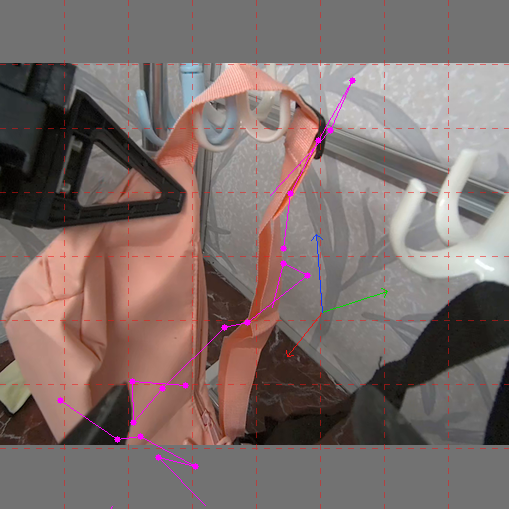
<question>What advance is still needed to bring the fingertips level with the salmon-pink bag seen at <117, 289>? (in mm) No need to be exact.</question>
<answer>about 110 millimeters</answer>
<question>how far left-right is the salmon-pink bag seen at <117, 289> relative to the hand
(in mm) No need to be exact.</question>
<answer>left: 88 millimeters</answer>
